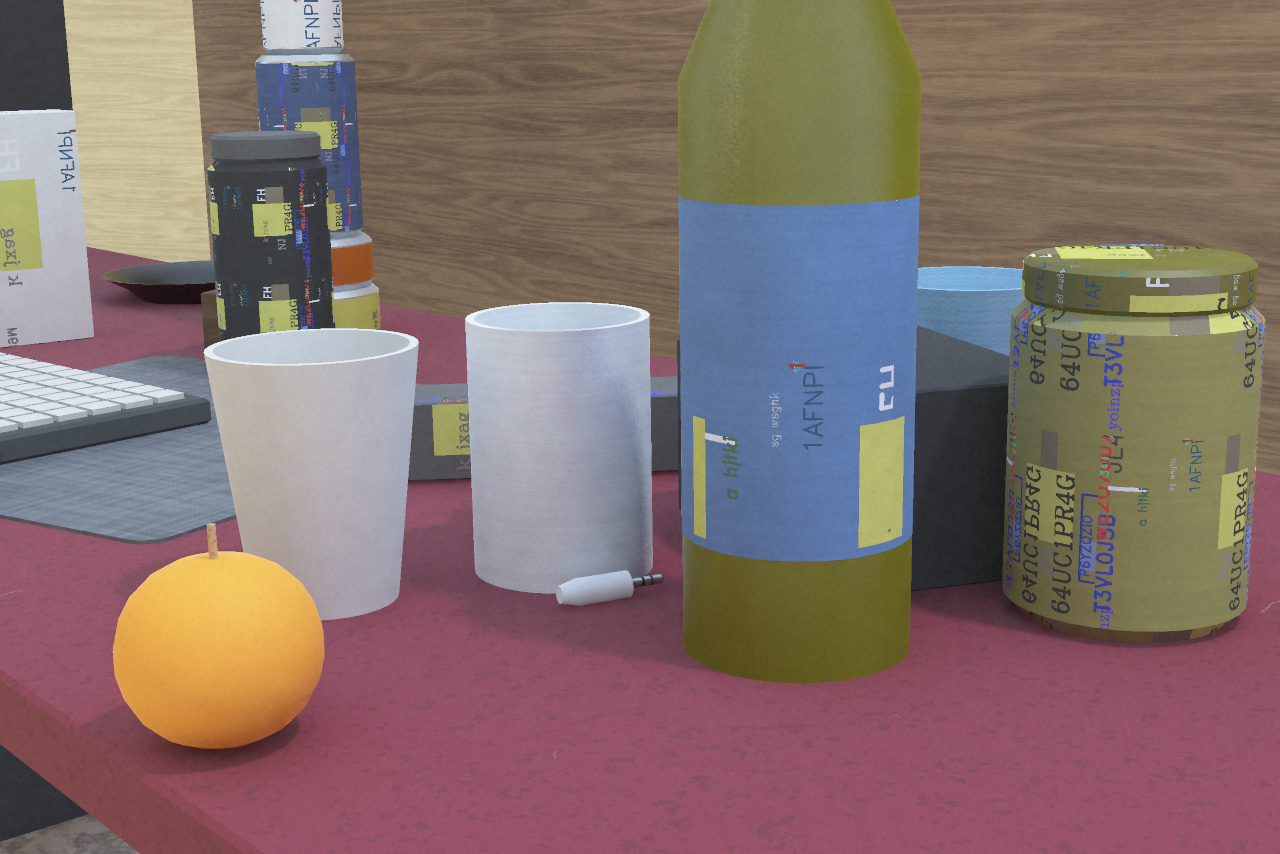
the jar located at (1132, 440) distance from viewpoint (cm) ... 55.0
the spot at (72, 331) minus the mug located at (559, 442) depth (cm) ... 57.4
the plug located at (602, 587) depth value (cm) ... 61.4
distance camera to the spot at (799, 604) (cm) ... 53.3
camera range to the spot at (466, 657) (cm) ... 56.6
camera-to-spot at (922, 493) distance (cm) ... 61.8
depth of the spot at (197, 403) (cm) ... 90.8
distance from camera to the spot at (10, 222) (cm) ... 115.4
